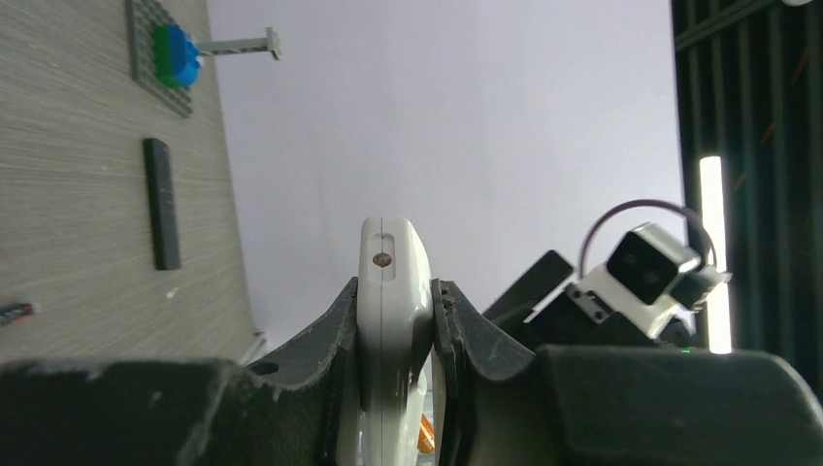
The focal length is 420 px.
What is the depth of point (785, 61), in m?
1.885
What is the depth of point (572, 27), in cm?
85.1
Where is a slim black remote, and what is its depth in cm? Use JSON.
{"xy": [155, 149], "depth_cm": 47.2}
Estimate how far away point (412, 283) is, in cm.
10.9
